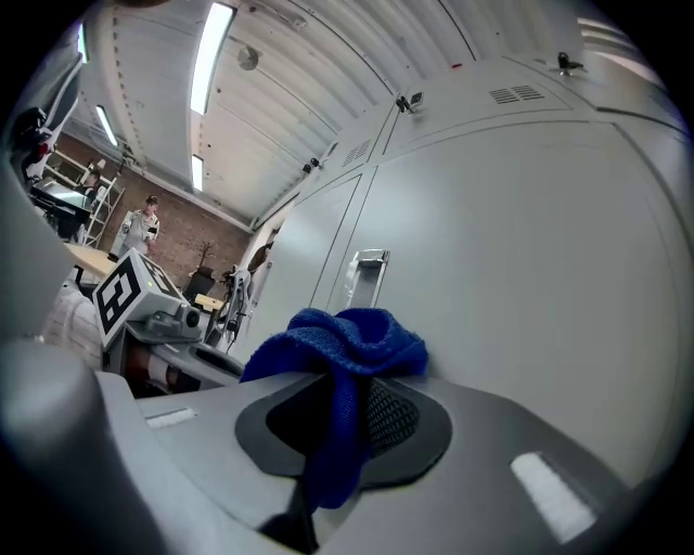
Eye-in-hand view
> need distance the spot at (486, 360) to the cloth at (338, 364)
[A] 1 inch
[B] 3 inches
B
> How far back from the lens is the cloth at (338, 364)?
[A] 3 inches
[B] 2 inches
A
> Tell me how far into the scene the handle at (365, 274) sits, measured from the camera.
[A] 11 inches
[B] 6 inches
B
> Is the spot at (209, 205) more in the foreground than the spot at (488, 296)?
[A] Yes
[B] No
B
